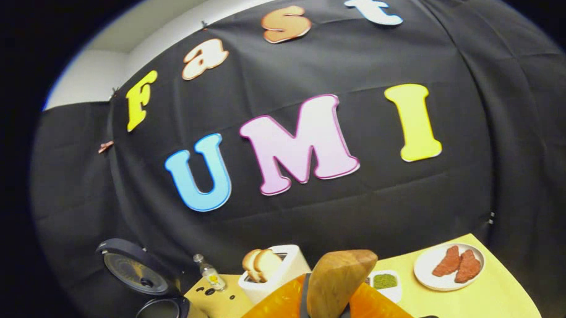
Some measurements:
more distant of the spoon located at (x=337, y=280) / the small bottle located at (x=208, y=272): the small bottle
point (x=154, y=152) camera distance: 0.81 m
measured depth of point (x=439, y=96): 0.52 m
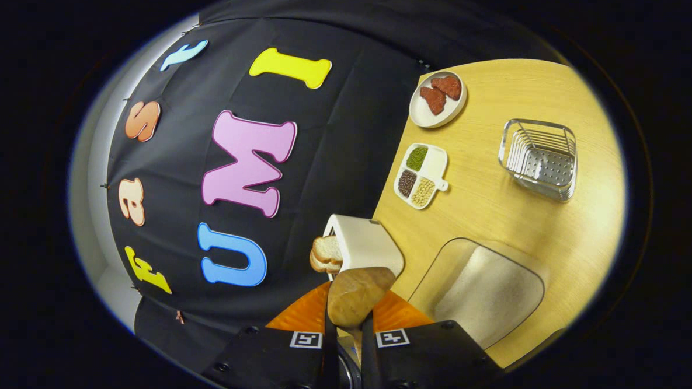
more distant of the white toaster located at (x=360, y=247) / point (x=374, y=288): the white toaster located at (x=360, y=247)
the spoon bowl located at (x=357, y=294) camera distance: 0.09 m
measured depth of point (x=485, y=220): 0.24 m
